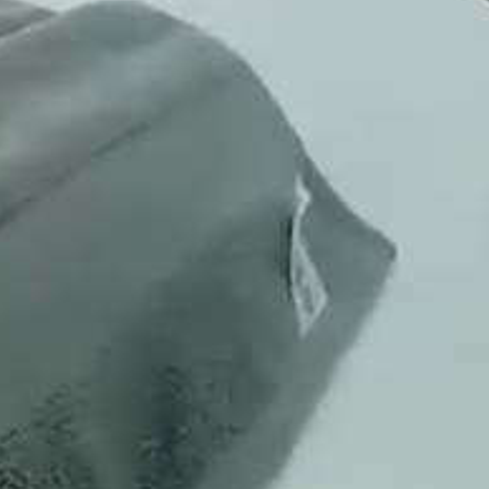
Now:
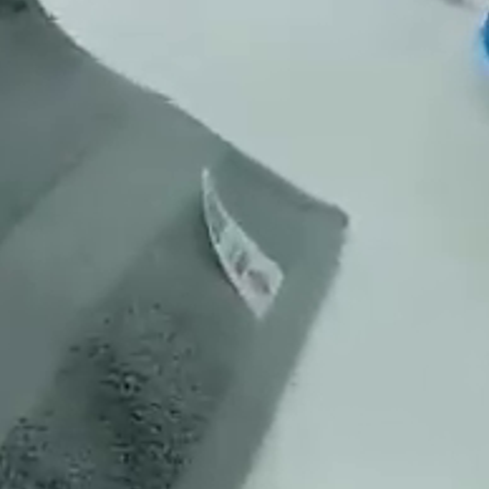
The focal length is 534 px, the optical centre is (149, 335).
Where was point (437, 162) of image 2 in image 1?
out of view
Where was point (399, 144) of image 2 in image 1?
out of view
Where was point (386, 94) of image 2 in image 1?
out of view
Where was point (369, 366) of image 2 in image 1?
out of view
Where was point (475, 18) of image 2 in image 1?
out of view
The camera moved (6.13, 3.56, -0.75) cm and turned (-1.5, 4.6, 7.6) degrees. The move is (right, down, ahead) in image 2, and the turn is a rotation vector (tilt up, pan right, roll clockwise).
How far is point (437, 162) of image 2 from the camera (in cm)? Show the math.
Match in image 1: out of view, so can't triangulate
Estimated depth ~ 25.3 cm
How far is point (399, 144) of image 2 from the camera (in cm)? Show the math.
Match in image 1: out of view, so can't triangulate
Estimated depth ~ 25.2 cm
